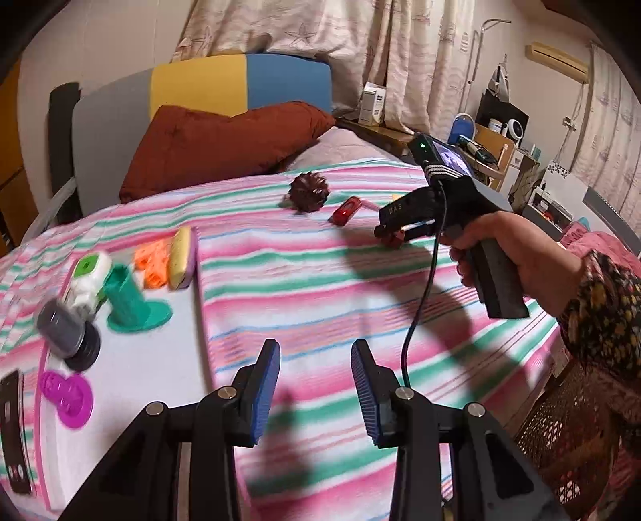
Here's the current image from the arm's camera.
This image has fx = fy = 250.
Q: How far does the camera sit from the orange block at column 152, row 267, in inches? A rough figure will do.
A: I'd estimate 9 in.
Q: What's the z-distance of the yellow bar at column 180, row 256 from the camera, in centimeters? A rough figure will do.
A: It's about 22 cm away.
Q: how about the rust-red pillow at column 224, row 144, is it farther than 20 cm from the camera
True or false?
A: True.
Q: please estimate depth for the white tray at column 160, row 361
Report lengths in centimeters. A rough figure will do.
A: Somewhere near 17 cm.
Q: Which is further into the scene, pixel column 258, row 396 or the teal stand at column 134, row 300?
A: The teal stand at column 134, row 300, I'd say.
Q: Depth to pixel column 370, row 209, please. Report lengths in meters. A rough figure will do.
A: Roughly 0.41 m.
